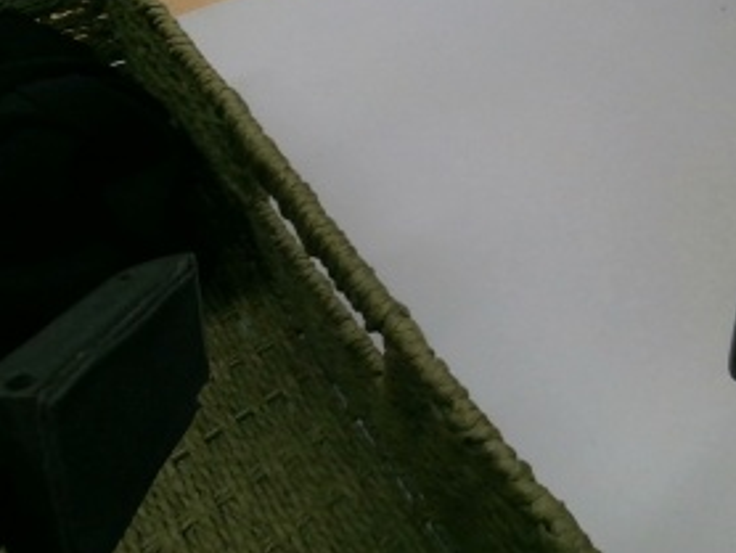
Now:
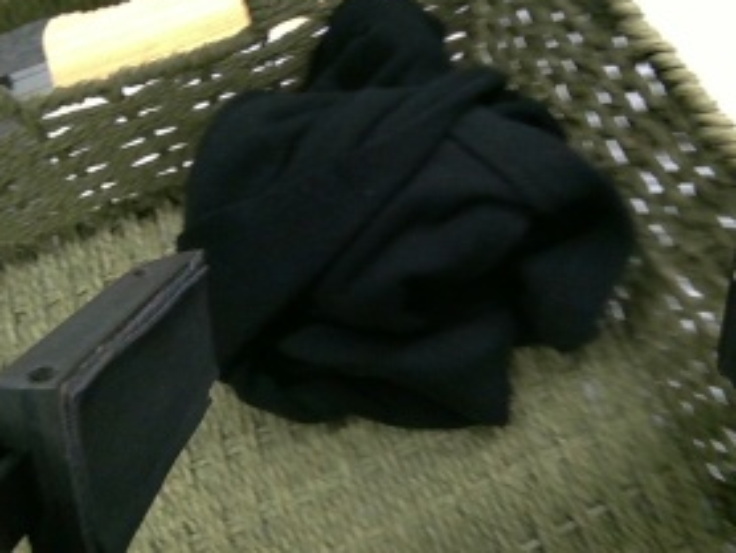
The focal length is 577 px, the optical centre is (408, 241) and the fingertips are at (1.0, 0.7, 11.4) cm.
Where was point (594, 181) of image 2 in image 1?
[130, 109]
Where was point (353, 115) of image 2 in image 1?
out of view
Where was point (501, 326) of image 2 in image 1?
[107, 254]
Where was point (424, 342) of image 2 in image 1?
[24, 265]
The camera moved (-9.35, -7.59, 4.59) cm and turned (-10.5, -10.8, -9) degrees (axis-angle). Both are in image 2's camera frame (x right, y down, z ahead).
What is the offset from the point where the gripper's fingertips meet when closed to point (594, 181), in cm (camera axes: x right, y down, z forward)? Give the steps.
Same point in image 1: (130, 109)
Lens distortion: small
Without the rotation = (130, 109) rotated by (10.5, 10.8, 9) degrees = (272, -30)
Shift in x = 272 - 594 = -322 px
Pixels from centre = 272 - 408 = -136 px
Depth = (focal length × move right - pixels from centre × move ahead) / shift = (577 × (-9.35) - (-136) × 4.59) / (-322) = (-5394.95 - (-624.24)) / (-322) = -4770.71 / (-322) = 14.8 cm
Right of the camera = (x - centre x) × depth / focal length = (594 - 408) × 14.8 / 577 = 4.8 cm
Down from the camera = (y - centre y) × depth / focal length = (181 - 241) × 14.8 / 577 = -1.5 cm
From the fingertips = (right, down, depth) - fingertips = (4.8, -1.5, 14.8) - (1.0, 0.7, 11.4) = (3.8, -2.2, 3.4) cm
Between the fingers? no
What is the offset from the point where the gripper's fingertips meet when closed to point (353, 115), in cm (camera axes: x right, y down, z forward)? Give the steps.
Same point in image 1: out of view, so can't triangulate
Depth ≈ 15.2 cm
Right of the camera = (x - centre x) × depth / focal length = (353 - 408) × 15.2 / 577 = -1.4 cm
Down from the camera = (y - centre y) × depth / focal length = (115 - 241) × 15.2 / 577 = -3.3 cm
From the fingertips = (right, down, depth) - fingertips = (-1.4, -3.3, 15.2) - (1.0, 0.7, 11.4) = (-2.4, -4.0, 3.8) cm
Between the fingers? no
